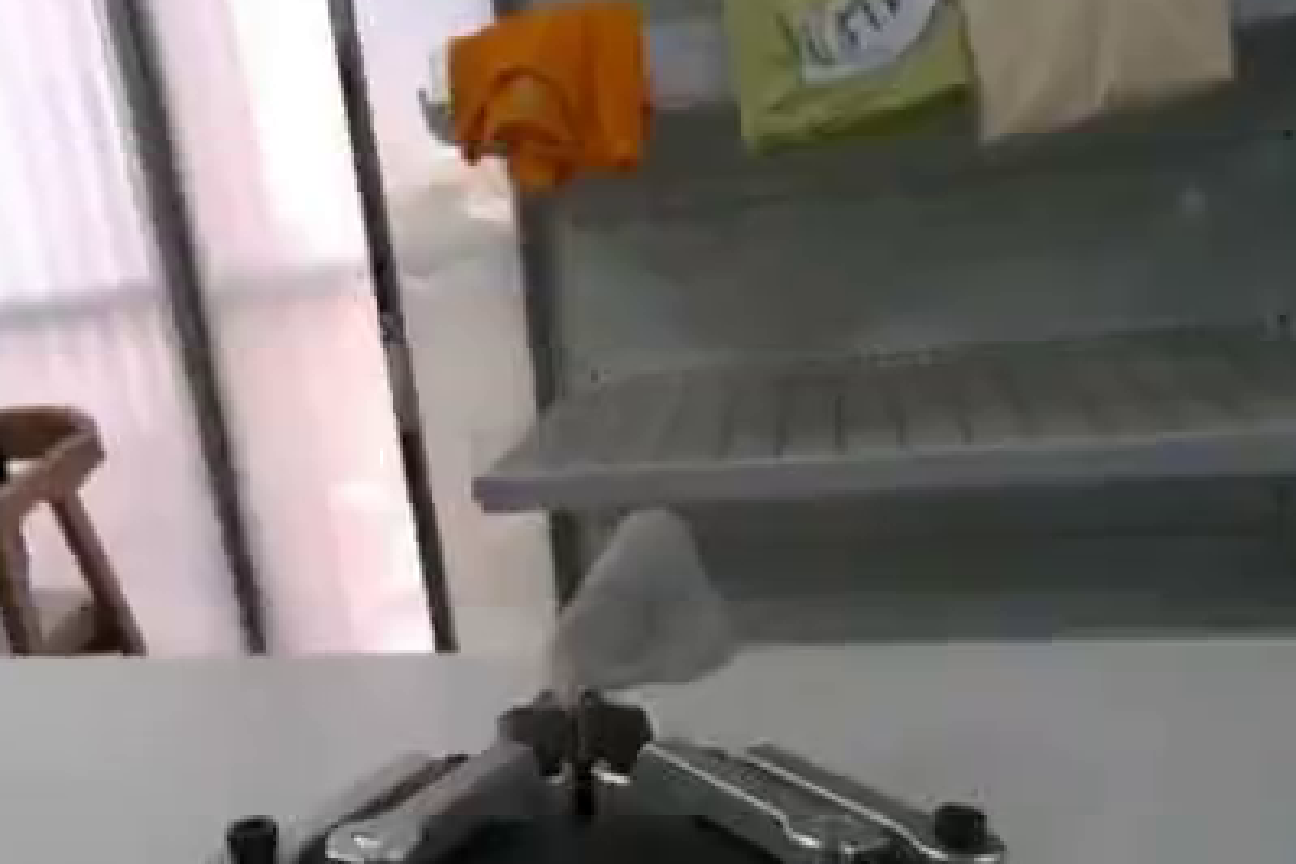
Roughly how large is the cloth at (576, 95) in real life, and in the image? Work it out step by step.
Physical size: about 18.0 cm
Endpoints: (453, 111), (643, 87)
Apparent size = sqrt((643 - 453)^2 + (111 - 87)^2) = 192 px
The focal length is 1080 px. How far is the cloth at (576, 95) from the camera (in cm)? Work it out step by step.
Depth = focal length * physical size / apparent size = 1080 * 18.0 / 192 = 101.2 cm
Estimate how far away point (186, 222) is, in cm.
179.8
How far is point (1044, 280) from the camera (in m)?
1.254
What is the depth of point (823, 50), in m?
0.903
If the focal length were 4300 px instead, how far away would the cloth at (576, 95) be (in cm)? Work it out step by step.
Depth = focal length * physical size / apparent size = 4300 * 18.0 / 192 = 403.1 cm
